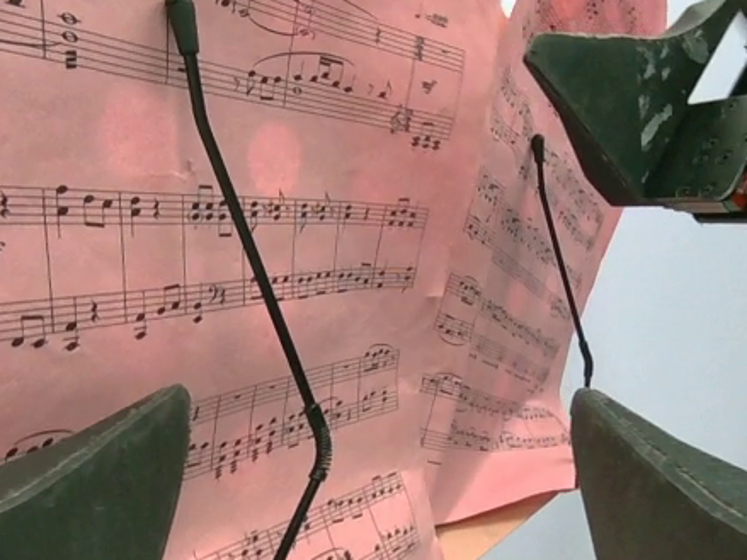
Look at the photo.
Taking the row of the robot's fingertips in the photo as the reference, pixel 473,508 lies below it.
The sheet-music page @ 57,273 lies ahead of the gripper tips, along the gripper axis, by 0.014 metres.
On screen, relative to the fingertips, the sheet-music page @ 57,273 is higher.
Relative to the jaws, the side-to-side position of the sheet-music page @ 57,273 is 0.066 metres left.
